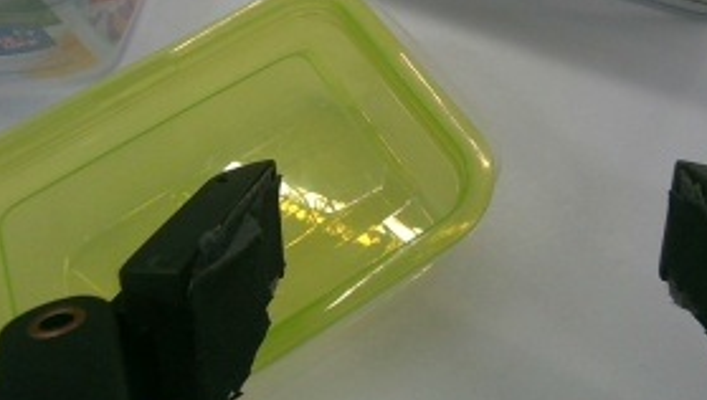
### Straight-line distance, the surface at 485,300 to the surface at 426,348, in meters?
about 0.024 m

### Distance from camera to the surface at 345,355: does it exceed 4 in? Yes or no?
yes

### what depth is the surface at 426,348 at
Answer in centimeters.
about 17.3 cm

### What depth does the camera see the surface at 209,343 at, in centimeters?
about 7.4 cm

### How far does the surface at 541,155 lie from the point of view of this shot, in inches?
about 7.6 in

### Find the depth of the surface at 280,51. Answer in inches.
about 7.1 in

